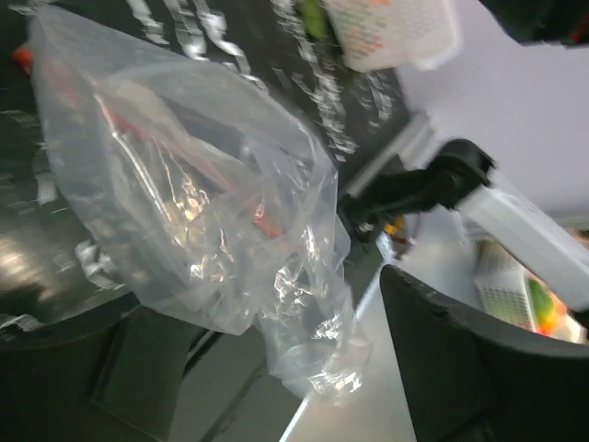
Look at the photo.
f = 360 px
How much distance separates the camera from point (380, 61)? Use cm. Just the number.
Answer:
52.0
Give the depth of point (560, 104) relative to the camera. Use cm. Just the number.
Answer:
63.4
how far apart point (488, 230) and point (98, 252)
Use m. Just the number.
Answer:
0.424
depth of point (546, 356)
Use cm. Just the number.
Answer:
5.6
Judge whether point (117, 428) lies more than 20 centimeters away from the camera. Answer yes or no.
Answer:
No.
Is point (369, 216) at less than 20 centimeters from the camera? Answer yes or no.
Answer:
No.
